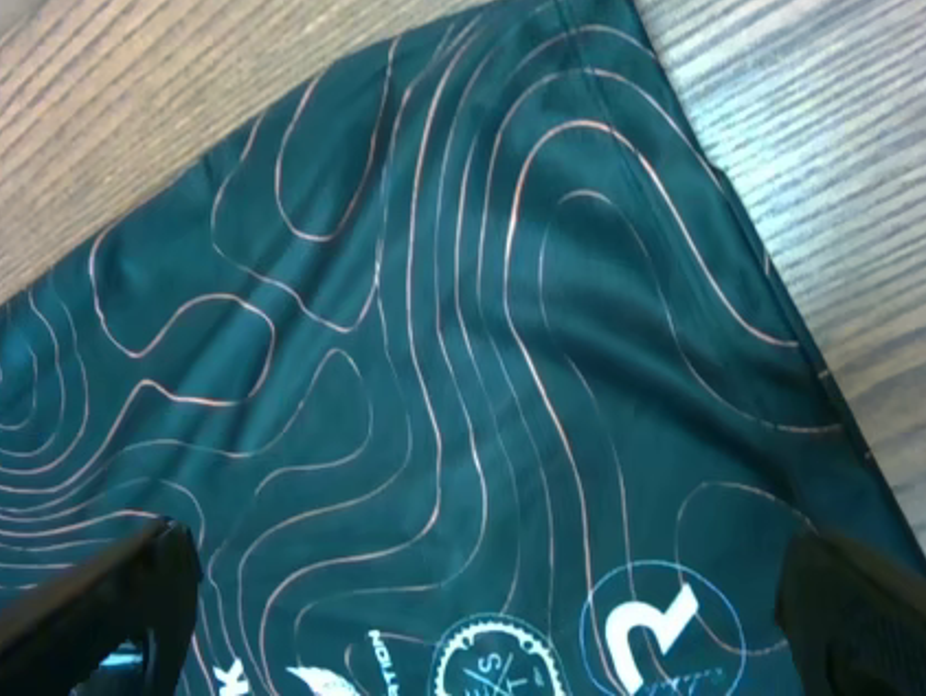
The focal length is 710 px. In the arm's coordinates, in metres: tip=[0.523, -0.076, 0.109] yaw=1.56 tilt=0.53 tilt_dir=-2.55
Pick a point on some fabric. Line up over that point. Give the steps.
Fabric: pixel (428, 356)
Where the gripper would land: (614, 424)
Error right in the image ≈ -0.058 m
Error up in the image ≈ 0.016 m
Image right, in the arm's axes = (cos(yaw), sin(yaw)) = (cos(1.56), sin(1.56)) = (0.011, 1.000)
Image up, in the arm's axes = (-sin(yaw), cos(yaw)) = (-1.000, 0.011)
Move = error right × image right + error up × image up = -0.058 × (0.011, 1.000) + 0.016 × (-1.000, 0.011) = (-0.017, -0.058) m
New position = tip + move = (0.523, -0.076) + (-0.017, -0.058) = (0.506, -0.134) m
Distance to move = √((-0.017)² + (-0.058)²) = 0.060 m
Already lined up (within 0.02 m)? 0.060 ≥ 0.02, so no
